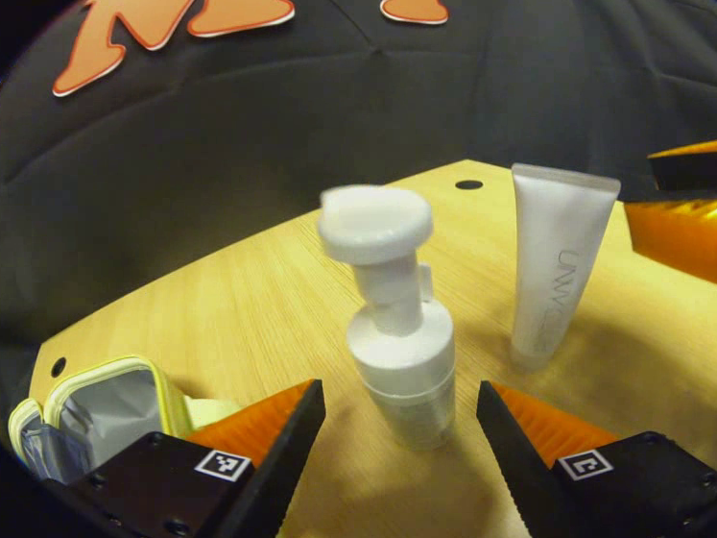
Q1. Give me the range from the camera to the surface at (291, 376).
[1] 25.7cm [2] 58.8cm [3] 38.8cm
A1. [1]

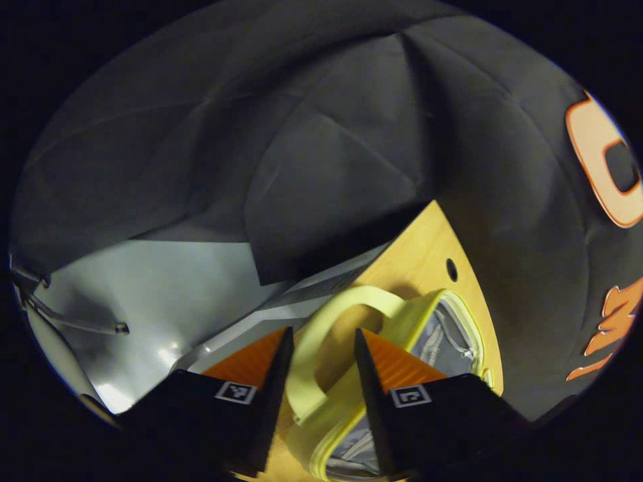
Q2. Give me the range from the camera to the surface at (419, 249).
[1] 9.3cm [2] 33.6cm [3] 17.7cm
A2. [2]

